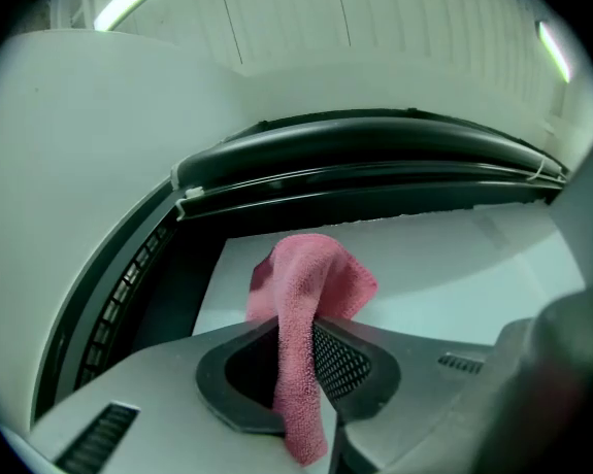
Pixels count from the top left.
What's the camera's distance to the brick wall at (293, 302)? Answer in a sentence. I can't find the brick wall in this picture.
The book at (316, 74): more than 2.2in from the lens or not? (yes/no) I can't find the book in this picture.
